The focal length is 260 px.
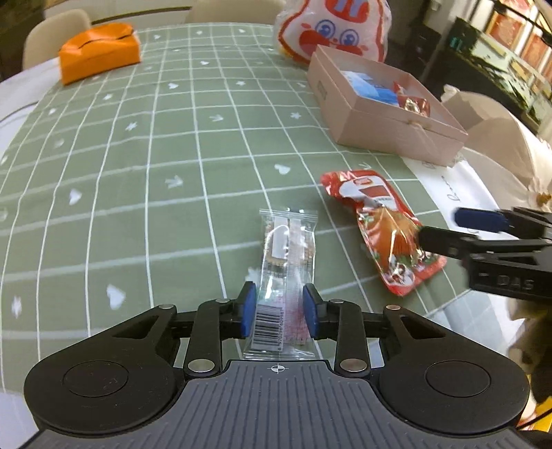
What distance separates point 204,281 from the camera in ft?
0.554

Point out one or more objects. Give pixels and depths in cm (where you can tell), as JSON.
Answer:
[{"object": "green checked tablecloth", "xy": [137, 172], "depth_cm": 21.1}, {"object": "orange pouch", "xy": [100, 51], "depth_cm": 28.7}, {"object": "red snack packet", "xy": [383, 231], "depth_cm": 19.2}, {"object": "white cartoon bag", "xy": [331, 31], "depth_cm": 35.7}, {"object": "clear snack packet", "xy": [288, 255]}, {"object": "open pink box", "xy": [379, 127], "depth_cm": 27.3}]

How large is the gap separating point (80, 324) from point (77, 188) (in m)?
0.128

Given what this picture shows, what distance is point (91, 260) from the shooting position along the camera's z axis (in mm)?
156

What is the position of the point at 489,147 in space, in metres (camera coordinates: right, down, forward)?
(0.544, -0.204, 0.465)

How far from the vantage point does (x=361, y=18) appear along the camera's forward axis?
1.097 ft

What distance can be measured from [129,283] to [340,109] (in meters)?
0.280

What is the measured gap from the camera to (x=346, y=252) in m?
0.205

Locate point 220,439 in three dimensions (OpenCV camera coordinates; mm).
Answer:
(-11, 41, 37)

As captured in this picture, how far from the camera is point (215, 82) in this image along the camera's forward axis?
0.334 meters

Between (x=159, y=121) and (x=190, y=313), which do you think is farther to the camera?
(x=159, y=121)

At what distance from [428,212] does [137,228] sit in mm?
290

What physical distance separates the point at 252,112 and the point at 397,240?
0.226 m

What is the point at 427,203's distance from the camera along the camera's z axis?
0.265m

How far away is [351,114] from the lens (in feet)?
0.848

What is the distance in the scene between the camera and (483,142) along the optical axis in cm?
51.4

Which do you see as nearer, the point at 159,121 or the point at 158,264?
the point at 158,264
